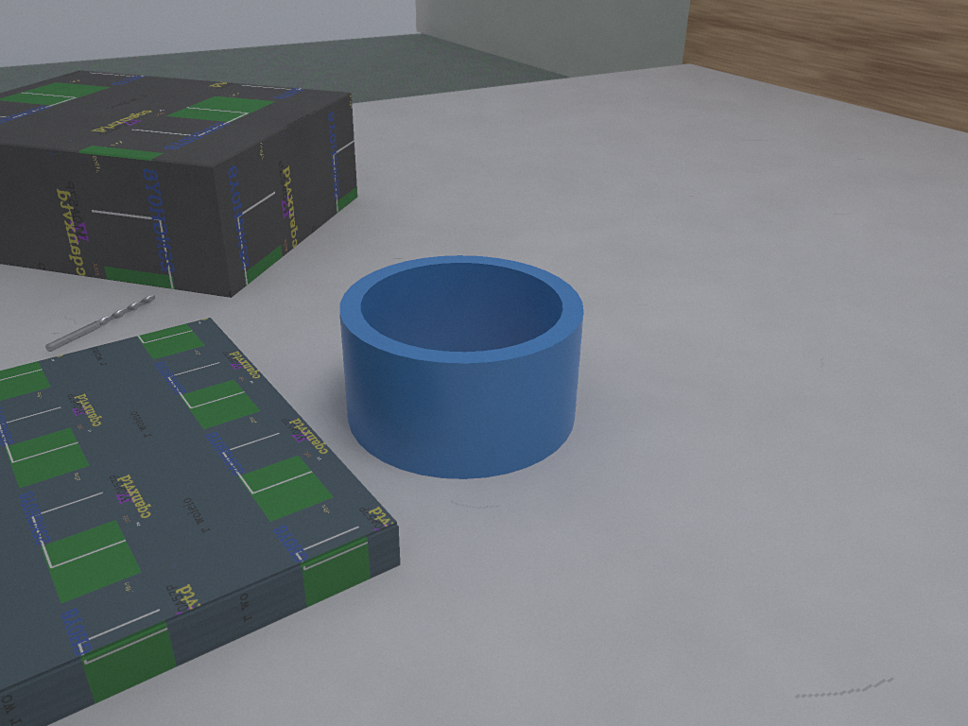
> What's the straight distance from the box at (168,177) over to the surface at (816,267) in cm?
34.6 centimeters
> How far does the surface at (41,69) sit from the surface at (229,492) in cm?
455.3 centimeters
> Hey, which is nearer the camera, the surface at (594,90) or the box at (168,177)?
the box at (168,177)
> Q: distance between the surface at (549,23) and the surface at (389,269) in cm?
413.3 centimeters
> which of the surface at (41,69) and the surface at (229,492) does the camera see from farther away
the surface at (41,69)
